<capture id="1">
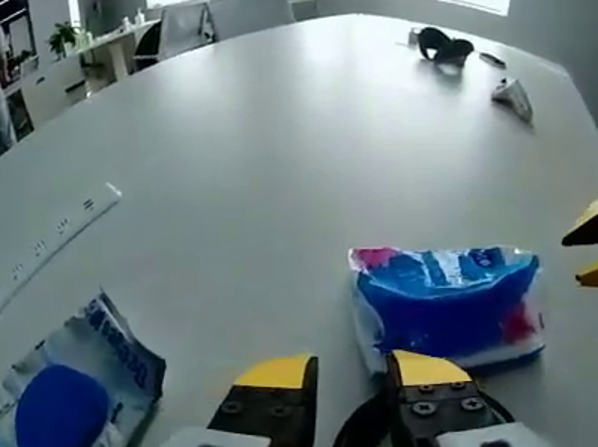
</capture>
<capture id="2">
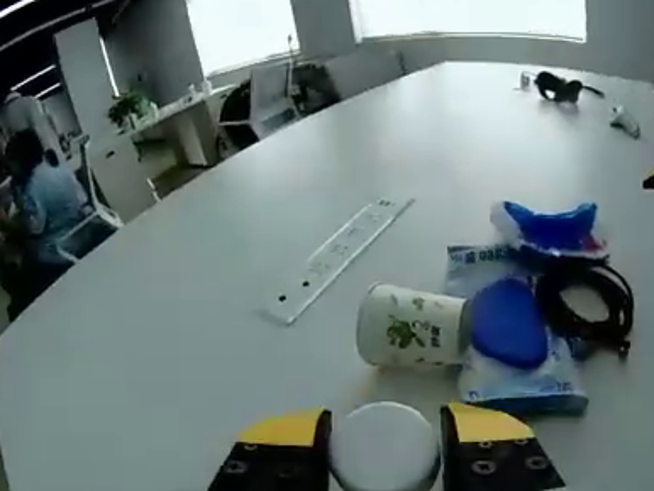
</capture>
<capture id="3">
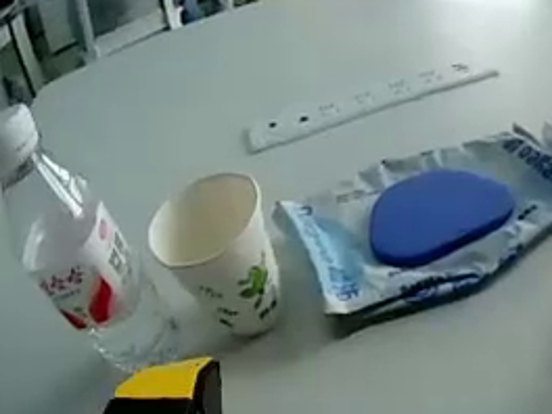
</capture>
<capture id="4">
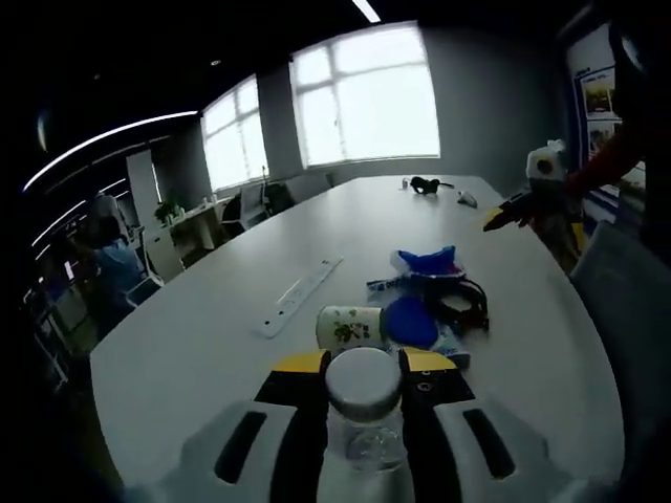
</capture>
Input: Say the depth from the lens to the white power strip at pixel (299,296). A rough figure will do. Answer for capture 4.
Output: Approx. 0.44 m
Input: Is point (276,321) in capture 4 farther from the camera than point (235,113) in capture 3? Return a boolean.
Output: False
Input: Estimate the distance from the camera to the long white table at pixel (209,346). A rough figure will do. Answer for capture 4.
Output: Approx. 0.32 m
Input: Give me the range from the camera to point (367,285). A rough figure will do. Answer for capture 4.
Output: Approx. 0.42 m
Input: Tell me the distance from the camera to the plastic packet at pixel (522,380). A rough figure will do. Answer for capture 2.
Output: Approx. 0.25 m
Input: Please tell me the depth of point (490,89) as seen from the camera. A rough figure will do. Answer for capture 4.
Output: Approx. 1.45 m
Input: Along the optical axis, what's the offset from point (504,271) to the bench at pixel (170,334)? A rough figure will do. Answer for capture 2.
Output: Approx. 0.07 m
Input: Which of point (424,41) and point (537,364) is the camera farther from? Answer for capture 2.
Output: Point (424,41)
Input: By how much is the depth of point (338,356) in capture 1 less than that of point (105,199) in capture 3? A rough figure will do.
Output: 0.26 m
